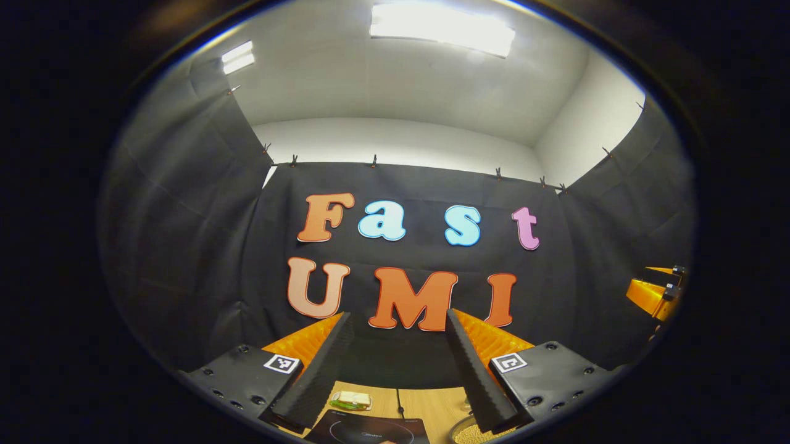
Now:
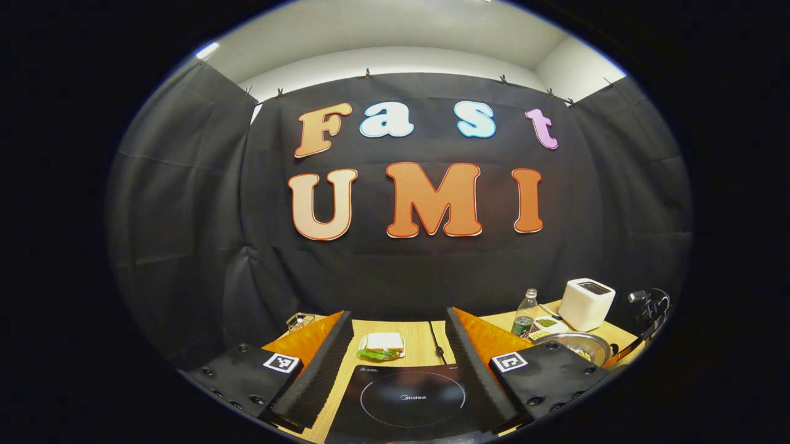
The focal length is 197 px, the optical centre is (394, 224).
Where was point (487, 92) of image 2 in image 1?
[479, 193]
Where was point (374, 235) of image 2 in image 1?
[358, 321]
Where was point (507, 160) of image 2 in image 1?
[485, 267]
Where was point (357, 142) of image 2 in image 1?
[353, 238]
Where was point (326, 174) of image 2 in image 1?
[323, 264]
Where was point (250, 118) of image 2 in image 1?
[263, 180]
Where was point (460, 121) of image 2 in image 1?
[448, 228]
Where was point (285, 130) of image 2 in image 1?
[293, 204]
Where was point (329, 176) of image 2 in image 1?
[325, 267]
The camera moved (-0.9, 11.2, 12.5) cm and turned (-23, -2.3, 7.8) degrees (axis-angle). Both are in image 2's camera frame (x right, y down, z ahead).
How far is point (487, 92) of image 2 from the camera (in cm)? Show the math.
Match in image 1: (479, 193)
Lens distortion: too large to triangulate
Estimated depth ~ 64.8 cm
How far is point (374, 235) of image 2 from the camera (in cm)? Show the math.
Match in image 1: (358, 321)
Lens distortion: too large to triangulate
Estimated depth ~ 66.8 cm
